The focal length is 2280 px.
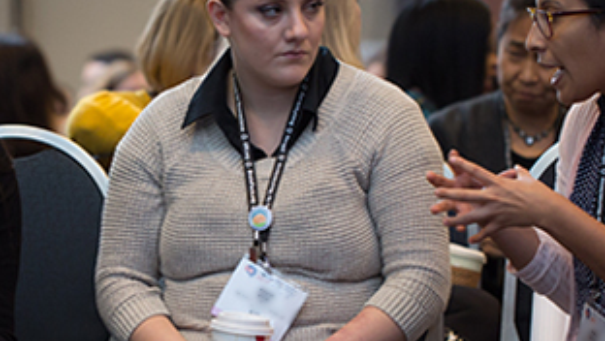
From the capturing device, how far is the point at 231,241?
418cm

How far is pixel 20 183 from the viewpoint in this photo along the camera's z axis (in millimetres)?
4790

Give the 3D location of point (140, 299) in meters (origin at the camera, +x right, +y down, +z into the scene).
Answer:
(-0.30, 0.24, 4.24)

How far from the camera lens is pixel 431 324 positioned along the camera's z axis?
4168 millimetres

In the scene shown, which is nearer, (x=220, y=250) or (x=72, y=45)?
(x=220, y=250)

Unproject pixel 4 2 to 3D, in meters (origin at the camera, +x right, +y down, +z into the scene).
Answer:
(-2.20, -1.24, 16.82)

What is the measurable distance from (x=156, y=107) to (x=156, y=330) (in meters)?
0.57

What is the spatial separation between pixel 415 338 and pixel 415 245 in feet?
0.57

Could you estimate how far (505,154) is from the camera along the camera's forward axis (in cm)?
611

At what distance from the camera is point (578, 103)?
4.12m

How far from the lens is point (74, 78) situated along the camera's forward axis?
55.3 ft

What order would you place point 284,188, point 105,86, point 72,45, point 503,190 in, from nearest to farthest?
point 503,190, point 284,188, point 105,86, point 72,45

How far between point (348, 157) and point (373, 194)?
0.08m

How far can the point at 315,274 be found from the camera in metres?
4.18

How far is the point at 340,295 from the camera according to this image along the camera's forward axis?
4.16m

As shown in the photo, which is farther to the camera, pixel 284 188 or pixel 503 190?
pixel 284 188

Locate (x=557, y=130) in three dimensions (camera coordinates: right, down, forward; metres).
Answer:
(0.69, -0.11, 6.22)

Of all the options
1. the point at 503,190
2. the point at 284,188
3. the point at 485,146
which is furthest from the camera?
the point at 485,146

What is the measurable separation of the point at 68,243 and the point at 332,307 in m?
0.81

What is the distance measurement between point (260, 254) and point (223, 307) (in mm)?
142

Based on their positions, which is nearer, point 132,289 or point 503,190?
point 503,190

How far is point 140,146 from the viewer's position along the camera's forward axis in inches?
174

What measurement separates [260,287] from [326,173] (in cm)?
28
